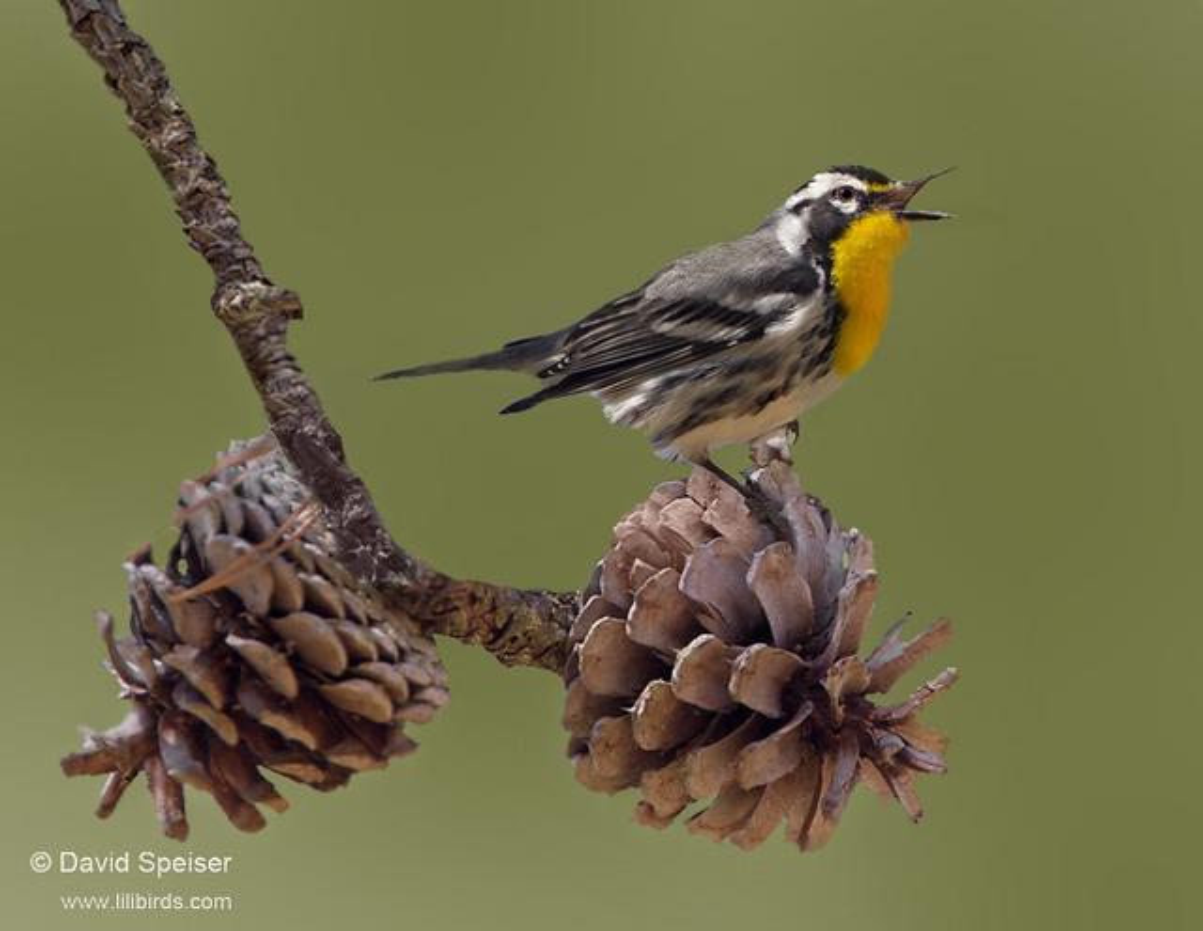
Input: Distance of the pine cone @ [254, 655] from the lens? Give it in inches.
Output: approx. 14.6 inches
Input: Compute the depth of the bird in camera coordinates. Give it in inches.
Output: approx. 20.0 inches
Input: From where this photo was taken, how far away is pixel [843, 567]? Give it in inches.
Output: approx. 16.3 inches
